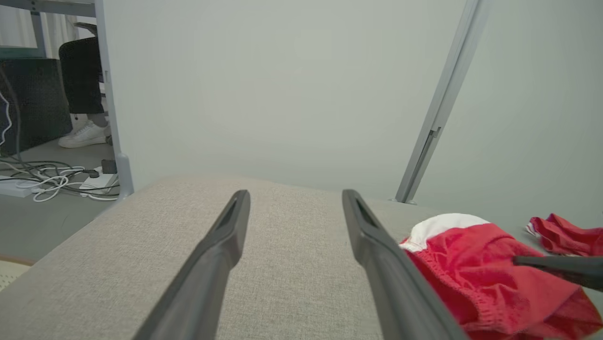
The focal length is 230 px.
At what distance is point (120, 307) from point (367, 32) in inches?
26.97

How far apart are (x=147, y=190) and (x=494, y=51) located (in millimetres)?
880

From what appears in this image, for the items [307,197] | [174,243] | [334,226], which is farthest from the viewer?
[307,197]

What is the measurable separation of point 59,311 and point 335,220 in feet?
1.070

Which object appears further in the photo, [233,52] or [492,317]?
[233,52]

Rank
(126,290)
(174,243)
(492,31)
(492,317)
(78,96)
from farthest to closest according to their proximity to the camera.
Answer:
(78,96) > (492,31) > (174,243) > (126,290) > (492,317)

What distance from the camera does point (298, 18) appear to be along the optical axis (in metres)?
0.562

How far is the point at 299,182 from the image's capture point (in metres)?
0.752

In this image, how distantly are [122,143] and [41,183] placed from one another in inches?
25.93

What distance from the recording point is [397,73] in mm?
618

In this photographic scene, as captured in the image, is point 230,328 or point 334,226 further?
point 334,226

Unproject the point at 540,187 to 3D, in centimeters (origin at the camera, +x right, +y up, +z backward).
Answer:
(78.1, -5.6, -73.7)

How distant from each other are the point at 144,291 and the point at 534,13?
3.172 feet

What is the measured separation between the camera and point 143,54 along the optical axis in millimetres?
586

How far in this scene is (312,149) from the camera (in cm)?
70.7

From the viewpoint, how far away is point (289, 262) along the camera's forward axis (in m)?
0.278

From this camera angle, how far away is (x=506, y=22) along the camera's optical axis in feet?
1.857

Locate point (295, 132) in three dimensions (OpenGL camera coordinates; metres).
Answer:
(-0.020, 0.110, -0.686)

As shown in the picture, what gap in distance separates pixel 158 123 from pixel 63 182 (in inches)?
29.66

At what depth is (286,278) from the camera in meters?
0.257

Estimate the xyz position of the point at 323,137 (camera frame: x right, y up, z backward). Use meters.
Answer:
(0.062, 0.096, -0.691)

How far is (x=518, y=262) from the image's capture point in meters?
0.234
